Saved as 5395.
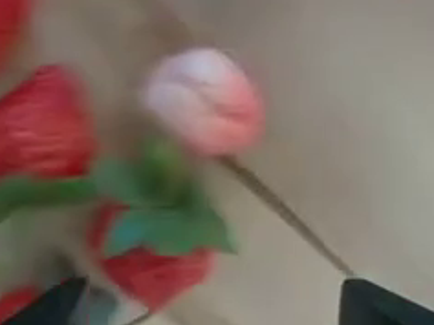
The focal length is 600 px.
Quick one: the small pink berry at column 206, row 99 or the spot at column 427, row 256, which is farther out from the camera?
The spot at column 427, row 256
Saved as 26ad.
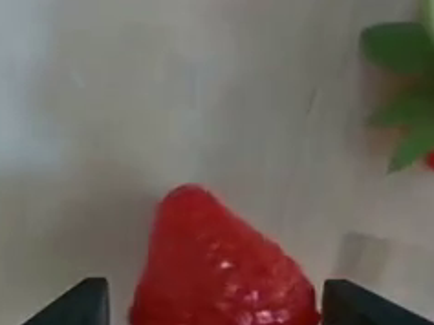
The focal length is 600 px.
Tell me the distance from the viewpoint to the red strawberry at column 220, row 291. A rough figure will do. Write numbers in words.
Nine centimetres
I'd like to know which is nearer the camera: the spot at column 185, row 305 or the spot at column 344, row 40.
The spot at column 185, row 305
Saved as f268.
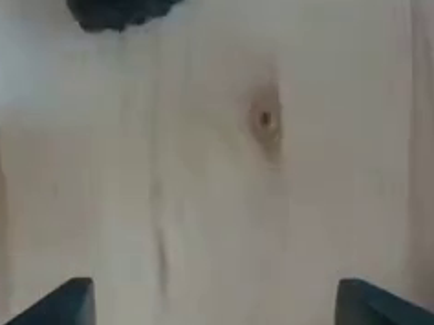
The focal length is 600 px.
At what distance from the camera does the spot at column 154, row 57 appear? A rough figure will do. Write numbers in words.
Thirteen centimetres
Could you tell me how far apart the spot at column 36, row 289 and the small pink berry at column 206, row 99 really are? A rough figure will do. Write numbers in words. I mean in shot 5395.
Seven centimetres
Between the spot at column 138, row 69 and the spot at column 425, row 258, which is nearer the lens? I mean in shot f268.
The spot at column 138, row 69
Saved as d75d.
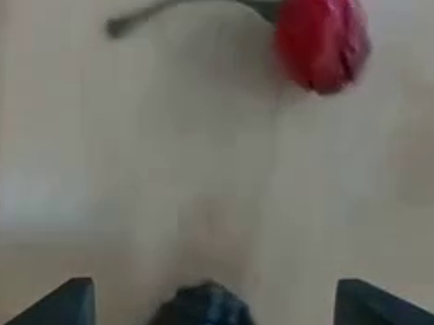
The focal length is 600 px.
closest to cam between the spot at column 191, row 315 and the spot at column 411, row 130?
The spot at column 191, row 315
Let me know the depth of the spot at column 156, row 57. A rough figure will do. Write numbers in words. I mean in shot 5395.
Sixteen centimetres
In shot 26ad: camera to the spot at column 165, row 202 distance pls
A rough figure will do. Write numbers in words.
Eleven centimetres
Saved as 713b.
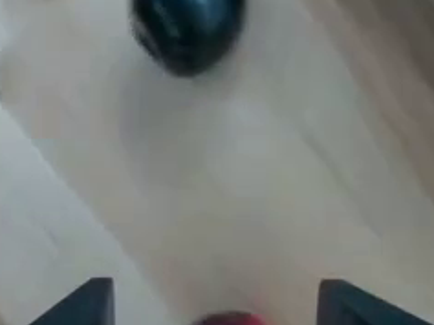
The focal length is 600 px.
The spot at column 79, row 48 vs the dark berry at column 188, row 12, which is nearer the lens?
The dark berry at column 188, row 12
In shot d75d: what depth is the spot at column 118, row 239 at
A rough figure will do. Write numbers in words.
Twelve centimetres
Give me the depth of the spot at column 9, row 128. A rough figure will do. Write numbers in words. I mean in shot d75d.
Twelve centimetres
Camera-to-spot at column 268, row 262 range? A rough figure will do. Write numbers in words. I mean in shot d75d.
Twelve centimetres
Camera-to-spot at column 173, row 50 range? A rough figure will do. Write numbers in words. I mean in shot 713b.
Twelve centimetres
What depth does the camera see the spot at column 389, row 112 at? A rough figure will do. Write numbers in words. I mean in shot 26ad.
Twelve centimetres
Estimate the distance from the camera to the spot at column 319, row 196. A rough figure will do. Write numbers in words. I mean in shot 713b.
Thirteen centimetres
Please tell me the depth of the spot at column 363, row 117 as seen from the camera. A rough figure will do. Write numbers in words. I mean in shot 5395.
Sixteen centimetres
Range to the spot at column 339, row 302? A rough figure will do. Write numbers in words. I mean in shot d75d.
Eleven centimetres
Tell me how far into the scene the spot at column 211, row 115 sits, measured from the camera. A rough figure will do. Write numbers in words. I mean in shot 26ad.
Twelve centimetres
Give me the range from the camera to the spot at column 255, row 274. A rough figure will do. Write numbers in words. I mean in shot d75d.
Twelve centimetres
